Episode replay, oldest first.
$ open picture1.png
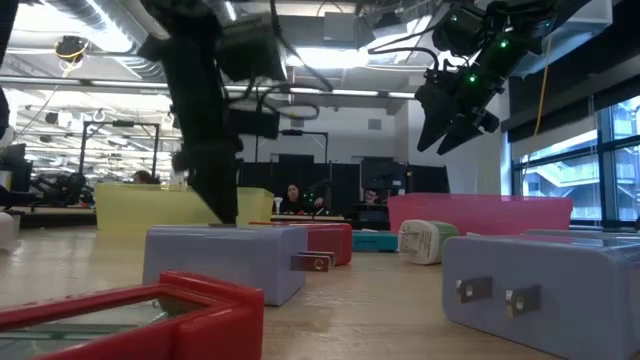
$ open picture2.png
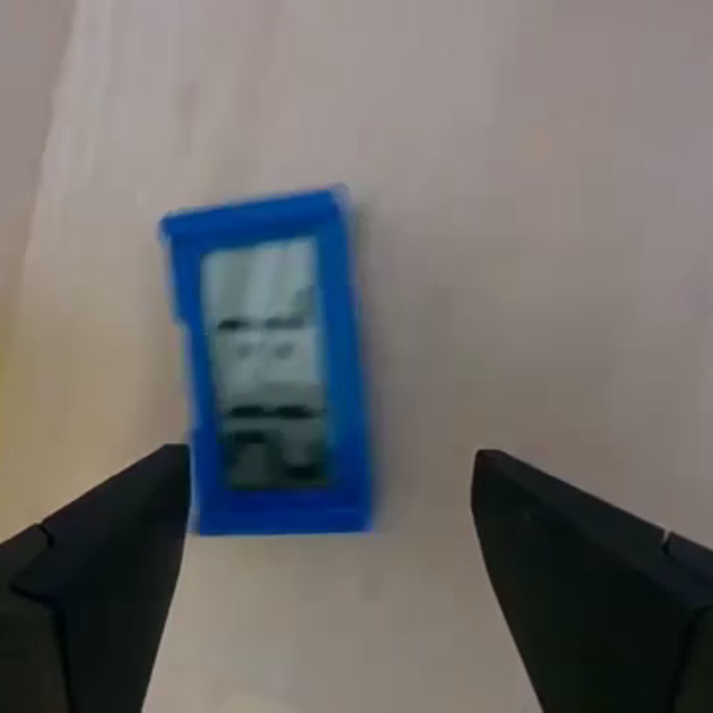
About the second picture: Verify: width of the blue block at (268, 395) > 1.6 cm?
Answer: yes
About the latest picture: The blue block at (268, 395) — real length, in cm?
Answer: I'd put the blue block at (268, 395) at 6.2 cm.
